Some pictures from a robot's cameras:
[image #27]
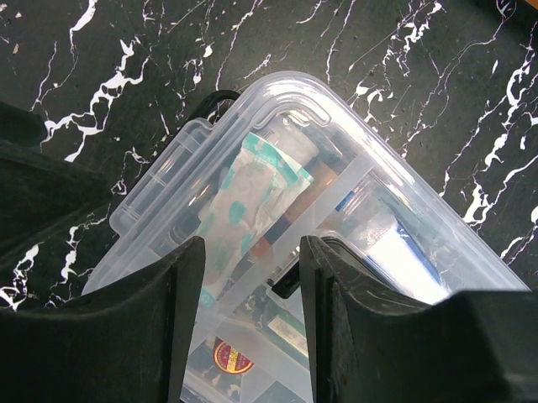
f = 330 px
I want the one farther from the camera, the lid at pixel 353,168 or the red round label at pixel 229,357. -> the red round label
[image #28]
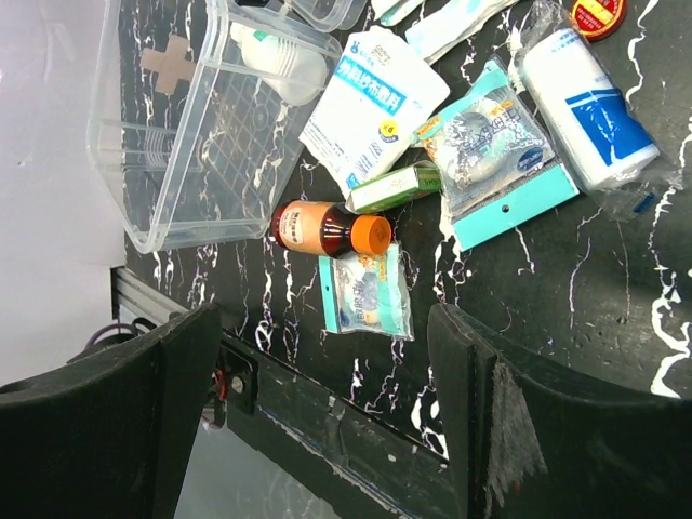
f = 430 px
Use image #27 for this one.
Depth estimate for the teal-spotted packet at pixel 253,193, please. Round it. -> 15 cm
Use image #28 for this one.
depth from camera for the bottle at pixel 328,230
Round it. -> 32 cm
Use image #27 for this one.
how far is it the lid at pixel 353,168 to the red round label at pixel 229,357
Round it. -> 12 cm
